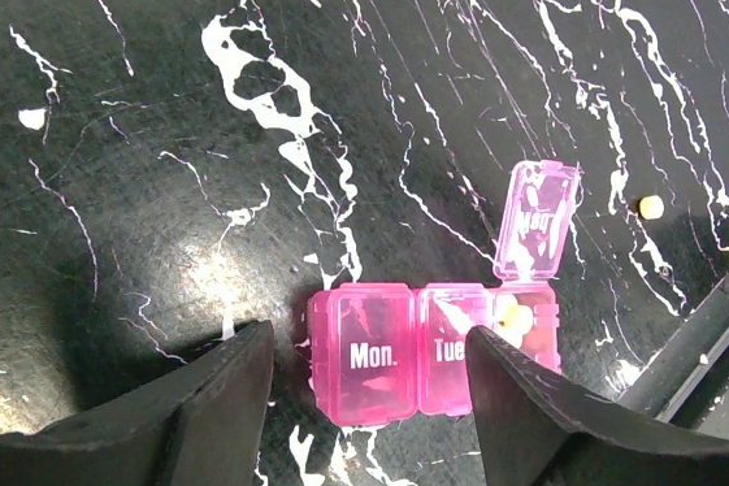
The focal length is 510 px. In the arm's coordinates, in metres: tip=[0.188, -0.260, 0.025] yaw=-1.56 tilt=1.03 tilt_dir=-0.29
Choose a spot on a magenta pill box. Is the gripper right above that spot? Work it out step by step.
Magenta pill box: at (387, 342)
Going straight down, the gripper lands at: (366, 338)
Gap right in the image ≈ 0.004 m
Gap up in the image ≈ -0.001 m
Image right, in the arm's axes = (cos(yaw), sin(yaw)) = (cos(-1.56), sin(-1.56)) = (0.011, -1.000)
Image up, in the arm's axes = (-sin(yaw), cos(yaw)) = (1.000, 0.011)
Move = gap right × image right + gap up × image up = 0.004 × (0.011, -1.000) + (-0.001) × (1.000, 0.011) = (-0.001, -0.004) m
Goal = tip + move = (0.188, -0.260) + (-0.001, -0.004) = (0.187, -0.264) m
Distance to move = √((-0.001)² + (-0.004)²) = 0.004 m
Lined up (within 0.02 m)? 0.004 < 0.02, so yes
